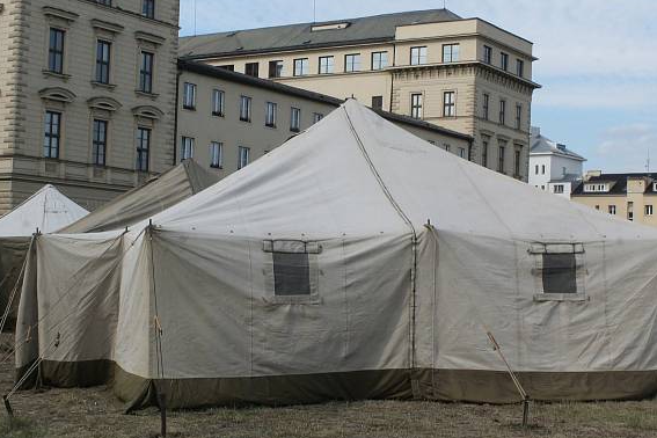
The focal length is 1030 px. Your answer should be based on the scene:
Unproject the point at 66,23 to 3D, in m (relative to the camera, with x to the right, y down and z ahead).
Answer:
(-11.14, -8.31, 43.62)

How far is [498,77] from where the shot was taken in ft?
252

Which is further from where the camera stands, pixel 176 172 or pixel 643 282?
pixel 176 172

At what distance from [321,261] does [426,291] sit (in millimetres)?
1413

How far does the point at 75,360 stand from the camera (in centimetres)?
1377

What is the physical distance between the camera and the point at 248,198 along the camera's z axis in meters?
13.0

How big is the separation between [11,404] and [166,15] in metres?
38.2

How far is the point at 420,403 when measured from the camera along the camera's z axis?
41.3 feet

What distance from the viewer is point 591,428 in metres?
11.2

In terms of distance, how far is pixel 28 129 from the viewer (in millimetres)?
42010

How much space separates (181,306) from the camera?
11745mm

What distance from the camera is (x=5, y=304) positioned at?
23296 millimetres

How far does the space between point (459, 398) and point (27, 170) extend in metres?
32.4

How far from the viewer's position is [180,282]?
11762mm

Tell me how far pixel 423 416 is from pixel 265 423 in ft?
6.15

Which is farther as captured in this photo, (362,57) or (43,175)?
(362,57)

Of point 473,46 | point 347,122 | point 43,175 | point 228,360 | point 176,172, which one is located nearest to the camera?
point 228,360

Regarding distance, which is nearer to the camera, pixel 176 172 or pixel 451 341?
pixel 451 341

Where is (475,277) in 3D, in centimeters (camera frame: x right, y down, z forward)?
(182, 72, 1286)

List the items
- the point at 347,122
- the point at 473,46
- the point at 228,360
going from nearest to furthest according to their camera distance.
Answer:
the point at 228,360 < the point at 347,122 < the point at 473,46

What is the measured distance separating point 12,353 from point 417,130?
54.1 meters

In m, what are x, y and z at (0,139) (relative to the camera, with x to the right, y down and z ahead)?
(-13.41, -3.25, 41.81)

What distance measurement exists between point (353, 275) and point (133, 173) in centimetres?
3513
